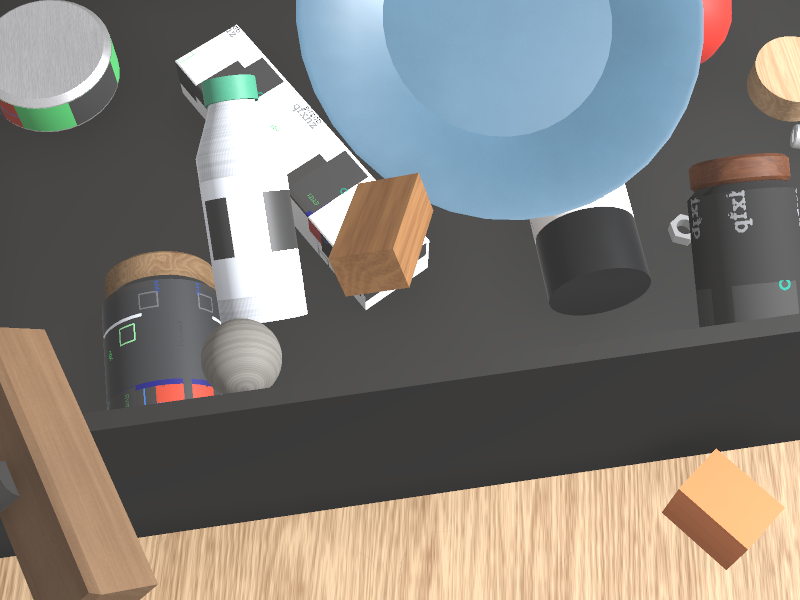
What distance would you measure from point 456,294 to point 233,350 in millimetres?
168

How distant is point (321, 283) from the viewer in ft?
2.433

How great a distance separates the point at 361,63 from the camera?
655 mm

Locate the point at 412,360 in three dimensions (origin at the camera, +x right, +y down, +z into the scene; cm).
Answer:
(0.7, 3.6, 72.0)

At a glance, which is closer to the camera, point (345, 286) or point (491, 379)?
point (491, 379)

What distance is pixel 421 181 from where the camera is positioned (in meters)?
0.637

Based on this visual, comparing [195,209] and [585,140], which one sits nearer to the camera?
[585,140]

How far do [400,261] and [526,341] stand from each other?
0.519 ft

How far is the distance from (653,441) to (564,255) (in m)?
0.115

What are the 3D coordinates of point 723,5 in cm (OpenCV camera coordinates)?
(20.2, -18.4, 76.0)

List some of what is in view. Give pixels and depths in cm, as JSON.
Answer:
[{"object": "jar", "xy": [744, 238], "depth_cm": 67.4}, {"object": "can", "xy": [55, 65], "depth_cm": 76.8}]

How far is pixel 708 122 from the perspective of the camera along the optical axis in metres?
0.795

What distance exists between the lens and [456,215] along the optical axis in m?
0.763

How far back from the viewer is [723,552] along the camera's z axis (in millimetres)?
657

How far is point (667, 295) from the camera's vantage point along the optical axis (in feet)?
2.429

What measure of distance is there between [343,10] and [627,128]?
0.550 feet

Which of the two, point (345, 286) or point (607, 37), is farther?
point (607, 37)

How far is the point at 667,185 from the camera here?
2.540ft
